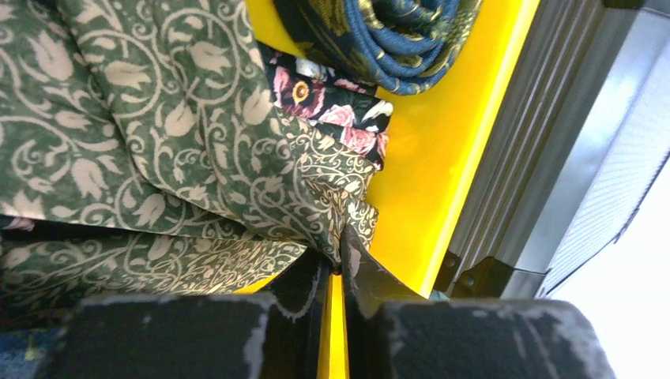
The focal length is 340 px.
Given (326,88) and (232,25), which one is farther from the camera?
(326,88)

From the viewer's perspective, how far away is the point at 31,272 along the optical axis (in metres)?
0.09

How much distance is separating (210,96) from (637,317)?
1.726 feet

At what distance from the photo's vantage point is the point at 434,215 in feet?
0.52

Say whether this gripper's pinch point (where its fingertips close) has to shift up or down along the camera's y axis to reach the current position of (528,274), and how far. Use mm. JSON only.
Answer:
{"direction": "down", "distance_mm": 23}

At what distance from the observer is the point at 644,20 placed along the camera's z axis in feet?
0.43

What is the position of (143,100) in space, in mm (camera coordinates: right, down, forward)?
(-52, -24, 89)

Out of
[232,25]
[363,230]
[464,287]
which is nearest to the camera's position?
[232,25]

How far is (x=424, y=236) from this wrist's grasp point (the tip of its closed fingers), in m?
0.05

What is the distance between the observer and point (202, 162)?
4.04 inches

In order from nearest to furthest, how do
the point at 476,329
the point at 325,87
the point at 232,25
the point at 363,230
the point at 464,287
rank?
the point at 476,329 → the point at 232,25 → the point at 325,87 → the point at 363,230 → the point at 464,287

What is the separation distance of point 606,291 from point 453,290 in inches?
14.21

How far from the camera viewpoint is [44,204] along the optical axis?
0.08 m

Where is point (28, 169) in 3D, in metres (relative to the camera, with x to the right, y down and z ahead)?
(-0.073, -0.005, 0.079)

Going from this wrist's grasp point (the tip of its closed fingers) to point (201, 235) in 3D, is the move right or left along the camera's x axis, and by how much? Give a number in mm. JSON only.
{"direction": "left", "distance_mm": 45}

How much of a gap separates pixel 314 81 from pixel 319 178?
1.50 inches

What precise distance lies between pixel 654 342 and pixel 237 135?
20.81 inches

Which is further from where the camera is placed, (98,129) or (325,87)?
(325,87)

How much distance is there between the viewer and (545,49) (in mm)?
142

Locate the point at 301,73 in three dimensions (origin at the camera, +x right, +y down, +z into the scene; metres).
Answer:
(-0.014, -0.043, 0.125)

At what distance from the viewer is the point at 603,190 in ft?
0.62

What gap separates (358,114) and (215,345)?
0.13 meters

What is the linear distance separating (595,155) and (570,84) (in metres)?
0.04

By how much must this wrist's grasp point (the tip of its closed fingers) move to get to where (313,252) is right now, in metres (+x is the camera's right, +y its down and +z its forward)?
(-0.007, 0.001, -0.040)

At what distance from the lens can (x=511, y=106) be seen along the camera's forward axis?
0.508 ft

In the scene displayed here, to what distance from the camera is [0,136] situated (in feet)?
0.25

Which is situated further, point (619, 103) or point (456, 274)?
point (456, 274)
